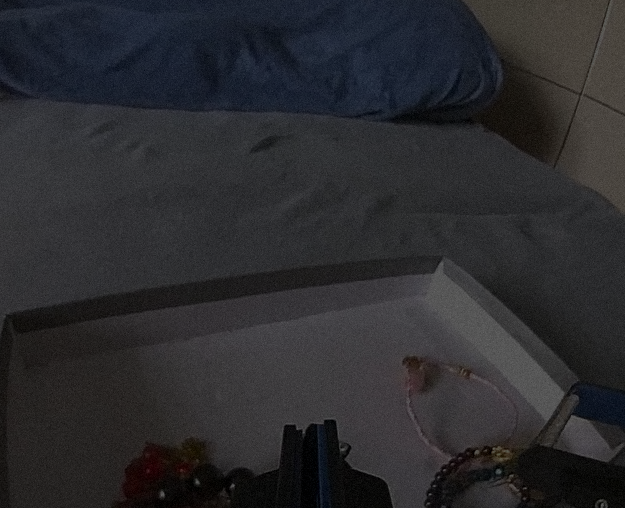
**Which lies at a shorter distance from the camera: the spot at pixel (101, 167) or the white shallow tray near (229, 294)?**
Closer: the white shallow tray near (229, 294)

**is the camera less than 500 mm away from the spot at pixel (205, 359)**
Yes

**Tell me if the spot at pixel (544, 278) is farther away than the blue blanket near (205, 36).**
No

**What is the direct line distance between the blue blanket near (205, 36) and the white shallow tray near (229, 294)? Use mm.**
That's roughly 746 mm.

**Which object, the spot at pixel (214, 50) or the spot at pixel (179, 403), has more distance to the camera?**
That would be the spot at pixel (214, 50).

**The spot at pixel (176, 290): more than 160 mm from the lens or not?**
Yes

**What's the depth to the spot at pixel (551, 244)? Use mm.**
I'd estimate 523 mm.

